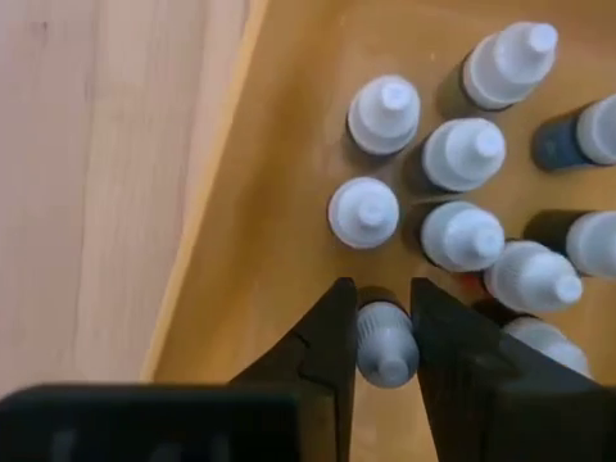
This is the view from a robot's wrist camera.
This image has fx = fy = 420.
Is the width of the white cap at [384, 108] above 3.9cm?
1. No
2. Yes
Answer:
1
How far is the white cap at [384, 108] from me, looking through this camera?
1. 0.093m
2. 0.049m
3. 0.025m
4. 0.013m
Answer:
1
